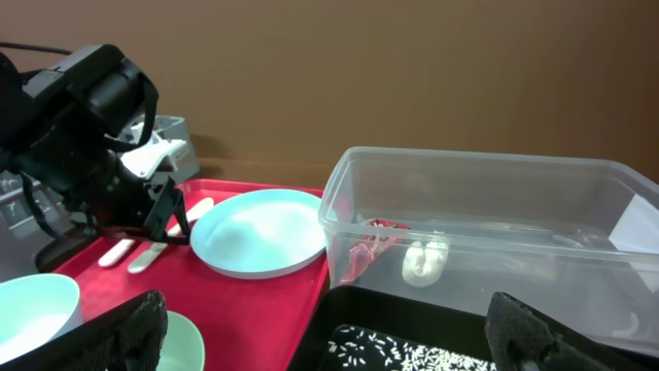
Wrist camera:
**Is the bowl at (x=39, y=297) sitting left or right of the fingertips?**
left

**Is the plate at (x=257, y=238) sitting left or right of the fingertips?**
left

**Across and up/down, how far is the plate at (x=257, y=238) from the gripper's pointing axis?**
left by 90 millimetres; down by 172 millimetres

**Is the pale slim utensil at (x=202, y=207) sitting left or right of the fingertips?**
left

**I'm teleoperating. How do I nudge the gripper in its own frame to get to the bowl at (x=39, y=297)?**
left by 271 millimetres; down by 155 millimetres; forward by 166 millimetres

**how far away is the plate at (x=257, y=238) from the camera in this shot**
432 millimetres

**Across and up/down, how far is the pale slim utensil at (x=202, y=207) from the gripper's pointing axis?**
left by 185 millimetres; down by 163 millimetres

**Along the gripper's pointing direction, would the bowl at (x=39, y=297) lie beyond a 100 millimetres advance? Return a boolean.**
true

